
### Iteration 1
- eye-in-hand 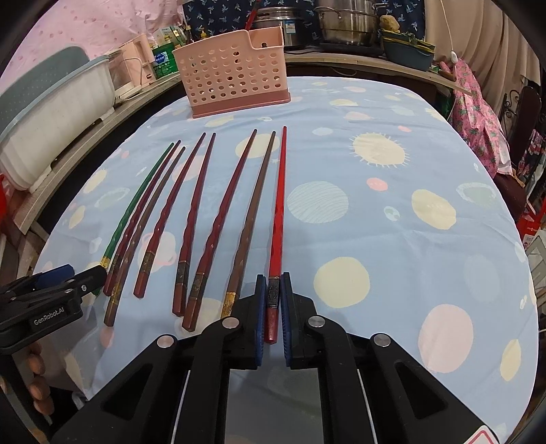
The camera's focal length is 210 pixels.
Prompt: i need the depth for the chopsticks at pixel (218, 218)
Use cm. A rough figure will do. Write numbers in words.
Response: Seventeen centimetres

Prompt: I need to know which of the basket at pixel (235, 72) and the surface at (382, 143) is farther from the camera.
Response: The basket at pixel (235, 72)

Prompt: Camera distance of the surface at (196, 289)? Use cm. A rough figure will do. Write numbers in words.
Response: Thirteen centimetres

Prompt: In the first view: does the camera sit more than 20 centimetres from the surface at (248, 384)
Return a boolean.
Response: False


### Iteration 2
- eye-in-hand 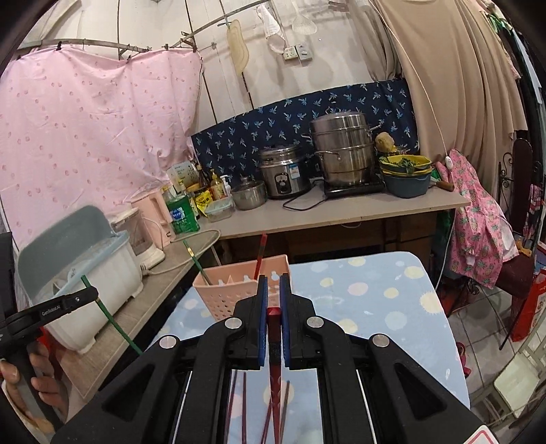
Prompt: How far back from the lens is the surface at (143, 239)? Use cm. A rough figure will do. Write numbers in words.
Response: Seventy-five centimetres

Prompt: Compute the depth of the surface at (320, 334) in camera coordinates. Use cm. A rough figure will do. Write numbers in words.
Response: Seven centimetres

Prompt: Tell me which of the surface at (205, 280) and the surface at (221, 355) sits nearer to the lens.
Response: The surface at (221, 355)

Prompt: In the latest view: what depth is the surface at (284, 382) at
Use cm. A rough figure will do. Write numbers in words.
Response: Twenty-nine centimetres

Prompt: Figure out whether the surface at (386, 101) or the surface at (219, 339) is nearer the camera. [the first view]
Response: The surface at (219, 339)

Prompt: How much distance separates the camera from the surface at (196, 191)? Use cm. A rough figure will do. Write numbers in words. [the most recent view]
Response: One hundred seventeen centimetres

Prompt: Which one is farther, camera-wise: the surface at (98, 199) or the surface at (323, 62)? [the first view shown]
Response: The surface at (323, 62)

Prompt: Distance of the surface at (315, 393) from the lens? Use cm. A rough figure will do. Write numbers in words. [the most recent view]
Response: Twenty-six centimetres

